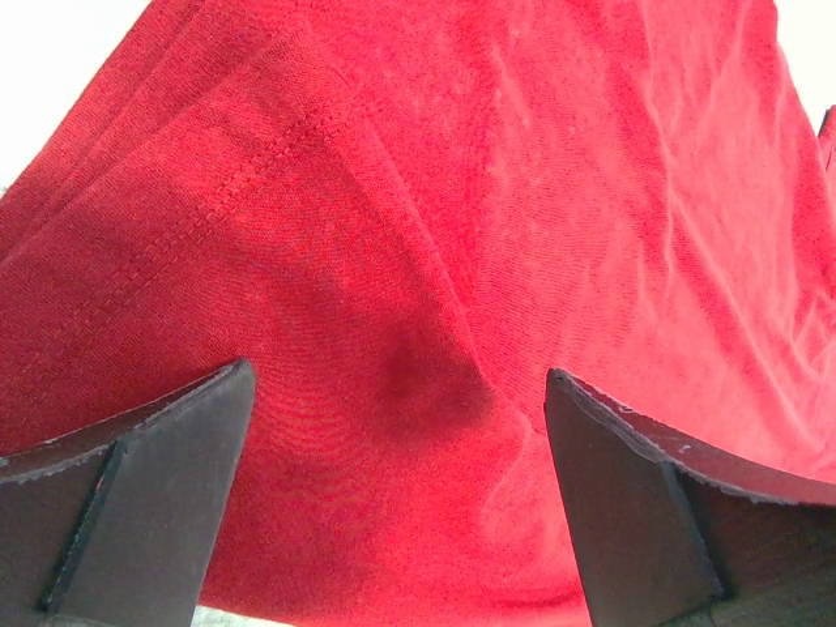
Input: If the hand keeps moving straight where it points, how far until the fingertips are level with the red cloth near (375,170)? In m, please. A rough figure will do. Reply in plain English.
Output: The fingertips would draw level with the red cloth near (375,170) after a forward move of 0.05 metres.
